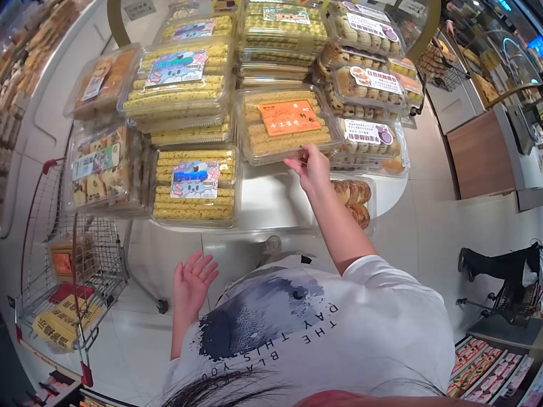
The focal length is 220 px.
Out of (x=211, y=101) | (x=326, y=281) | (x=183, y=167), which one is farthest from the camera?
(x=183, y=167)

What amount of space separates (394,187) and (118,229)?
122.2 centimetres

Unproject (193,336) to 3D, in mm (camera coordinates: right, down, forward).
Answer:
(-116, 195, 263)

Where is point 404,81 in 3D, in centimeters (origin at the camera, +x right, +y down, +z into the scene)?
(46.6, -43.4, 57.7)

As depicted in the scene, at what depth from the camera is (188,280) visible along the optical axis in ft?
1.407

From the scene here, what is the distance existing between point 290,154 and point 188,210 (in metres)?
0.276

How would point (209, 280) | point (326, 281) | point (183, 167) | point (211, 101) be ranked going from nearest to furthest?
1. point (326, 281)
2. point (211, 101)
3. point (209, 280)
4. point (183, 167)

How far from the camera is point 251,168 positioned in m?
0.748

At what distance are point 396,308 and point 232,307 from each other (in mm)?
219

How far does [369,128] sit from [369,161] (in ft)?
0.457

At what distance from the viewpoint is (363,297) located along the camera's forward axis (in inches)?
8.64

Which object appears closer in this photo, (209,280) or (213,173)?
(209,280)

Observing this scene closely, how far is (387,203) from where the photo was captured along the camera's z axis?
808mm

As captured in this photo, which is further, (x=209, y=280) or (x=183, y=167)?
(x=183, y=167)

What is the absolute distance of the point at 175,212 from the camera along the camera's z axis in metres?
0.503

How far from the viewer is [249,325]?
24.9 centimetres

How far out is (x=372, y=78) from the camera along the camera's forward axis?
440mm

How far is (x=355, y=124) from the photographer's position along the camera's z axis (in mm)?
511

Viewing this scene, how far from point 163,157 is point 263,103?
0.955 ft

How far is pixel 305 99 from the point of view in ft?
1.649

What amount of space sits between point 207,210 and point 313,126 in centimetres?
31.8

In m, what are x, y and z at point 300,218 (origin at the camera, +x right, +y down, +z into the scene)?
(0.096, 0.051, 0.721)
